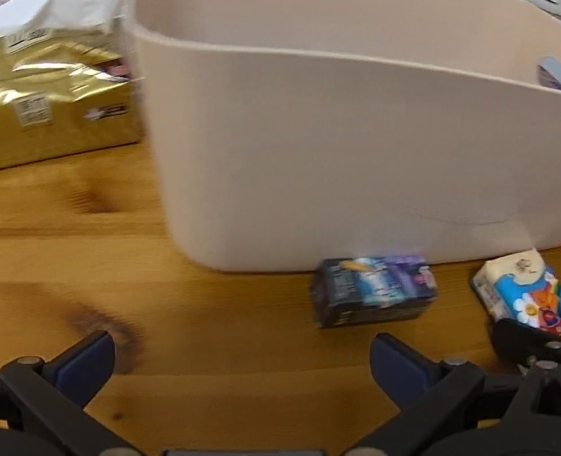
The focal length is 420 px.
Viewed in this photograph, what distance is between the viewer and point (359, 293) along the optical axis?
0.176 meters

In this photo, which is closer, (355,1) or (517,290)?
(517,290)

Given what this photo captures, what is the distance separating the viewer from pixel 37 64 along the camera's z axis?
21.5cm

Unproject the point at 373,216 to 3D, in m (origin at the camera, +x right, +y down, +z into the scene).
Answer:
(0.038, -0.005, 0.167)

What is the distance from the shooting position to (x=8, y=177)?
0.237 meters

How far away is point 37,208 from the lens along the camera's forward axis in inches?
8.69

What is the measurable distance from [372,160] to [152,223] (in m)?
0.131

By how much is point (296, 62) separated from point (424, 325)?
0.142 metres

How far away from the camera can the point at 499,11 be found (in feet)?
0.946

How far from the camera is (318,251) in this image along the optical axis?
0.183 meters

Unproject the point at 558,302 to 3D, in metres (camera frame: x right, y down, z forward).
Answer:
(0.145, 0.037, 0.181)

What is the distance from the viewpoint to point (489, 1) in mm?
287

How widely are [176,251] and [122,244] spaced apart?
0.030 m

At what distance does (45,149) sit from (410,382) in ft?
0.823

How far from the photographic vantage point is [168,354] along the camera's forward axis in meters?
0.171

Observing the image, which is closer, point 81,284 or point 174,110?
point 174,110

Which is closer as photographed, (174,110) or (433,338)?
(174,110)
